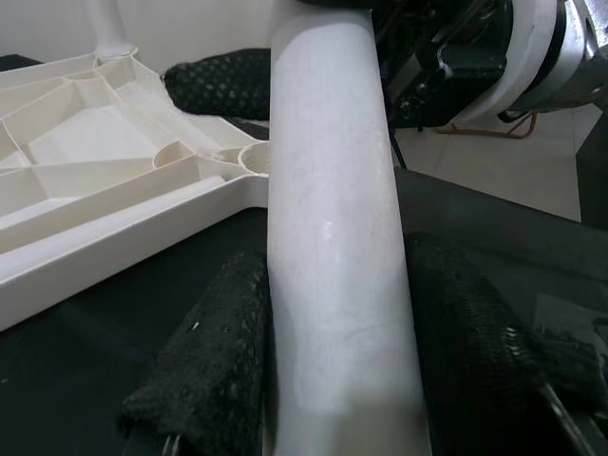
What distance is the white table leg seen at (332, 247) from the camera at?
8.1 cm
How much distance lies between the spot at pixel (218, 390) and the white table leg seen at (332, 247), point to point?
3.7 cm
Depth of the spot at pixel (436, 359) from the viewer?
7.2 cm
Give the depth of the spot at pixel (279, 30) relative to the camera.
11.1 cm
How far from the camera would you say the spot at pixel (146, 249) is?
26.2 cm
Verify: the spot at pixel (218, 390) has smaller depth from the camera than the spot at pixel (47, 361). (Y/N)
Y
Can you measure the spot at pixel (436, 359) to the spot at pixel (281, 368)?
3.0 cm
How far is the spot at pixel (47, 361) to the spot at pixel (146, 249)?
8.6 cm
